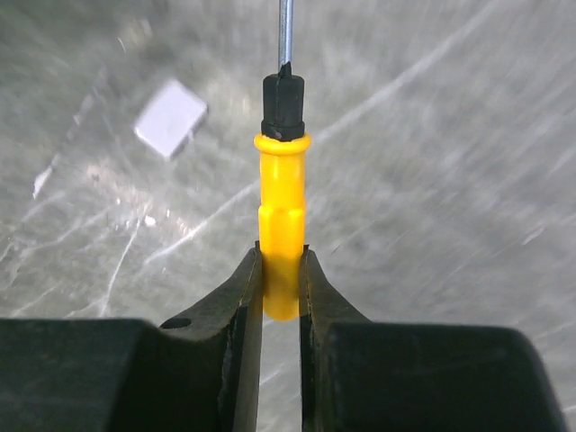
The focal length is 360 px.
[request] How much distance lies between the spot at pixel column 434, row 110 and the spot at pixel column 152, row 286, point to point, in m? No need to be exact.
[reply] 0.25
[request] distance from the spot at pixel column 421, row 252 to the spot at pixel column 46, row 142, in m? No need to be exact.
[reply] 0.29
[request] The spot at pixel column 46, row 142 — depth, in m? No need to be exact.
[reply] 0.26
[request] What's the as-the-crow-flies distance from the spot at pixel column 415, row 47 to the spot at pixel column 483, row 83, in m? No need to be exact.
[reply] 0.06
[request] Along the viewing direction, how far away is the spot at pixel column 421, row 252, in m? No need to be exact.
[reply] 0.27
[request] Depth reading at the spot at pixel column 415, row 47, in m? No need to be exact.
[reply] 0.26
